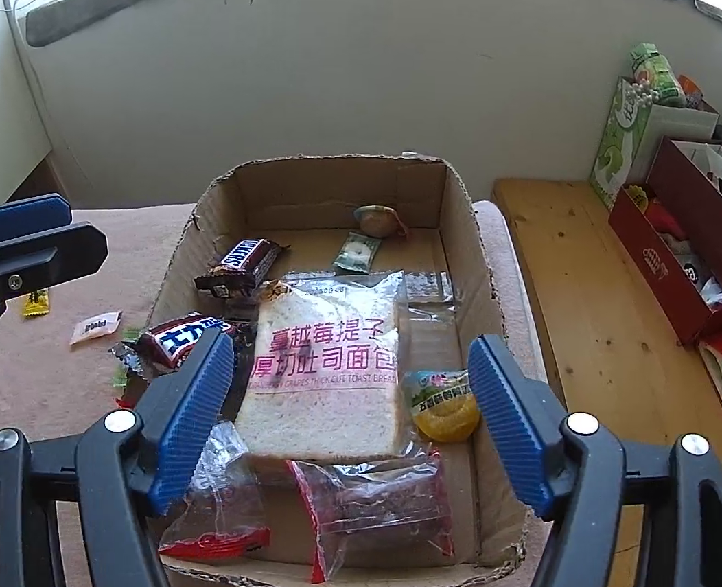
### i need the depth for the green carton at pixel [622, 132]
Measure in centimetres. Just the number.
62.8

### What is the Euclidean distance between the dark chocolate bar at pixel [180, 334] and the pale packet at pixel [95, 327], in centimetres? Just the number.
13.6

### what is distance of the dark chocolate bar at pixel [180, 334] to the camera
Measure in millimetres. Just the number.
187

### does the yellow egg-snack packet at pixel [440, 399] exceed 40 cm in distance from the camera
No

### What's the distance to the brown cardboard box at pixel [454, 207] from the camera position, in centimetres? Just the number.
27.8

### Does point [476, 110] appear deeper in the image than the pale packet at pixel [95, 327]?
Yes

